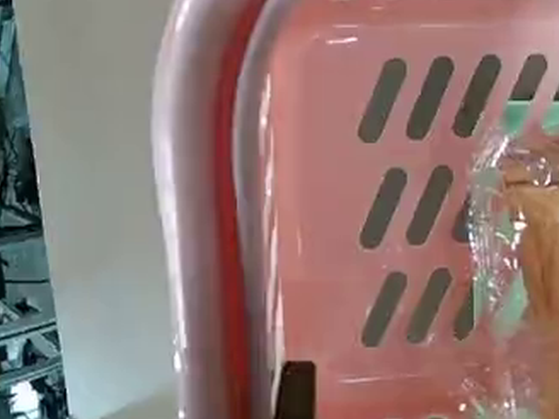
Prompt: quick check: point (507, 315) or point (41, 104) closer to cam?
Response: I'd say point (507, 315).

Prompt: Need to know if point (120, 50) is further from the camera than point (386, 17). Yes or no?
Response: Yes

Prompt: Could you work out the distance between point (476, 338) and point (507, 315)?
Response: I get 0.017m.

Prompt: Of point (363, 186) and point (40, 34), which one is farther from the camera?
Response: It's point (40, 34).

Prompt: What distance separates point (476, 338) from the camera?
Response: It's 0.300m away.

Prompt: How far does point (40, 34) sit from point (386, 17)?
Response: 1.044m or so.

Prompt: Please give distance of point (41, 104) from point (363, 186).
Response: Around 1.049m.

